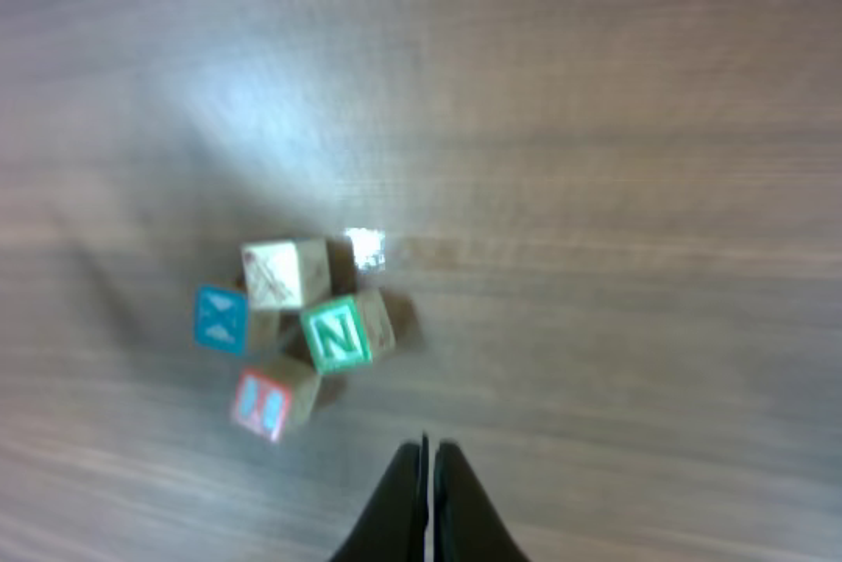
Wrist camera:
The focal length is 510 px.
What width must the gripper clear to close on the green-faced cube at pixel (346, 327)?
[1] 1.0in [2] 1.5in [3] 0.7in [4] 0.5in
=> 2
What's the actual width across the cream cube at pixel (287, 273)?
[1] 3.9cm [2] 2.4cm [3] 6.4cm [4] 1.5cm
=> 1
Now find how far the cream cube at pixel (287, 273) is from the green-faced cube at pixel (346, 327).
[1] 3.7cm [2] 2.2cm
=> 1
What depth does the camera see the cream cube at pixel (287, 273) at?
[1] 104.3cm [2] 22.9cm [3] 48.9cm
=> 2
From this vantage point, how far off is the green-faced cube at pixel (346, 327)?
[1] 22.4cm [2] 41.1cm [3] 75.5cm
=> 1
